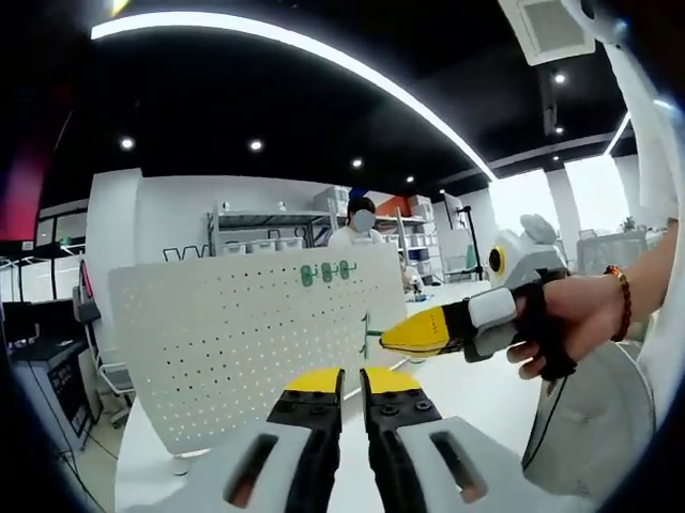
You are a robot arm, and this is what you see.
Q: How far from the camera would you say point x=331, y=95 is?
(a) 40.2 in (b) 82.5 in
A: b
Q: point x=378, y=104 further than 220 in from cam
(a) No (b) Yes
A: a
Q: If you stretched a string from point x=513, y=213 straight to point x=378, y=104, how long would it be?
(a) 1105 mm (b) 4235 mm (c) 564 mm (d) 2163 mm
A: b
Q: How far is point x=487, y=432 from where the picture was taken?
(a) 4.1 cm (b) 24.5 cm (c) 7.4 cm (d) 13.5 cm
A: b
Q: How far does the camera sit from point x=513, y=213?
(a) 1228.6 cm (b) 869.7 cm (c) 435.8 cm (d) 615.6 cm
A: c
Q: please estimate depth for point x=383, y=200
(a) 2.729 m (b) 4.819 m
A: b
